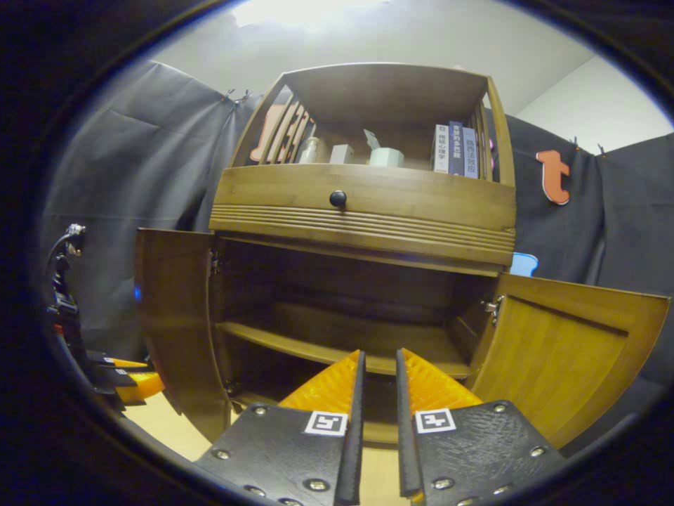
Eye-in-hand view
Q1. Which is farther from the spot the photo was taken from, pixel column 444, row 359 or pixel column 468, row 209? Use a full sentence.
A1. Measured from the camera, the farther of pixel column 444, row 359 and pixel column 468, row 209 is pixel column 444, row 359.

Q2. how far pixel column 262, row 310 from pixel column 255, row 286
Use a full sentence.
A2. From pixel column 262, row 310 to pixel column 255, row 286 it is 8.2 cm.

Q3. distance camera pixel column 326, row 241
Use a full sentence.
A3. The distance from the camera to pixel column 326, row 241 is 33.7 cm.

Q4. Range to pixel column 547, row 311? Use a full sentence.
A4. Along the camera's viewing axis, pixel column 547, row 311 is 14.4 cm out.

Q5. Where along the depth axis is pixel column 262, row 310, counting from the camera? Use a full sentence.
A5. From the viewpoint of this photo, pixel column 262, row 310 is 60.9 cm away.

